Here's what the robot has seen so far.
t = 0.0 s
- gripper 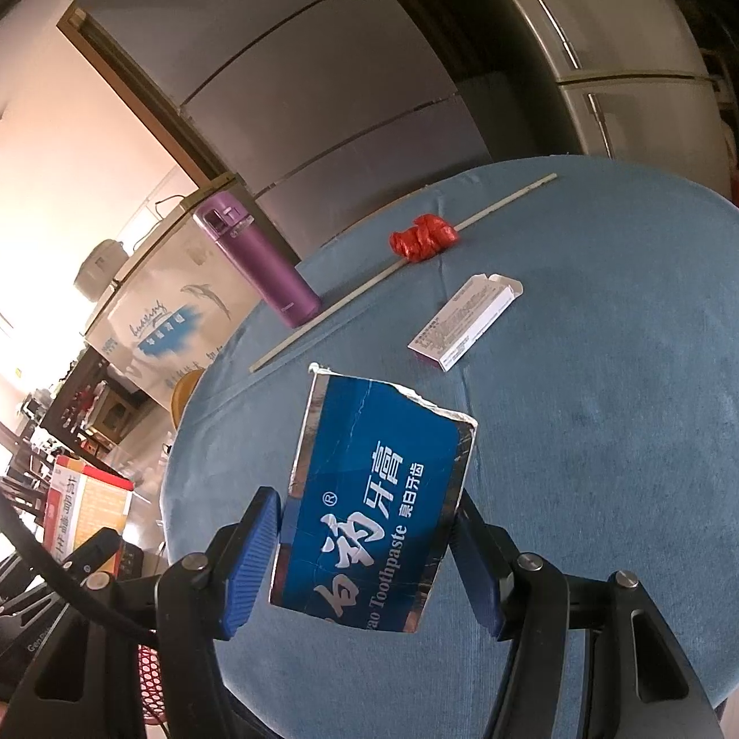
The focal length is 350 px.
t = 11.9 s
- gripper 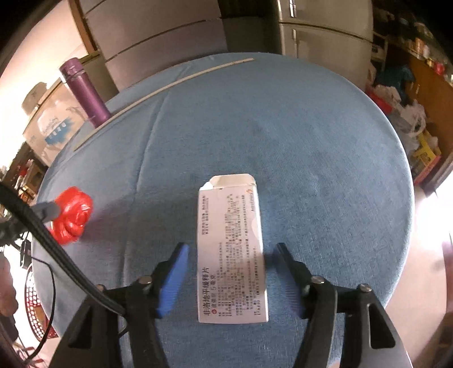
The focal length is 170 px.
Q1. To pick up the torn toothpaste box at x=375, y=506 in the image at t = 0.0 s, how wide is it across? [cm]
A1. about 5 cm

